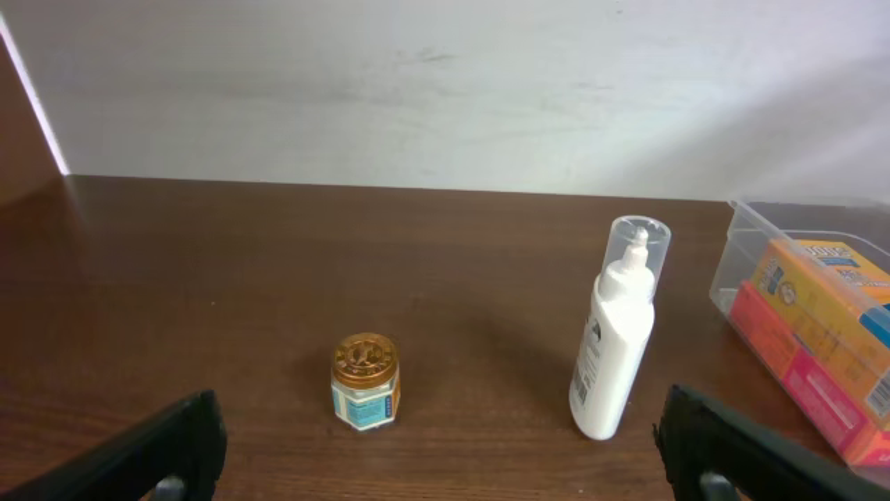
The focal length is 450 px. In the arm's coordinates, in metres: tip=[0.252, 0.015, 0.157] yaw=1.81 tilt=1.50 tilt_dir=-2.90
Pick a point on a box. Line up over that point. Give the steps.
Box: at (801, 280)
Spot straight below the gripper: below the picture
Error right in the picture: about 0.251 m
Error up in the picture: about 0.196 m
Picture right, in the arm's axes = (cos(yaw), sin(yaw)) = (cos(1.81), sin(1.81)) = (-0.237, 0.972)
Picture up, in the arm's axes = (-sin(yaw), cos(yaw)) = (-0.972, -0.237)
Move = error right * picture right + error up * picture up = 0.251 * (-0.237, 0.972) + 0.196 * (-0.972, -0.237) = (-0.250, 0.198) m
New position = tip + move = (0.252, 0.015) + (-0.250, 0.198) = (0.002, 0.213) m
Length of the move = sqrt((-0.250)^2 + 0.198^2) = 0.319 m
Lined up before moving (within 0.02 m)? 0.319 >= 0.02, so no
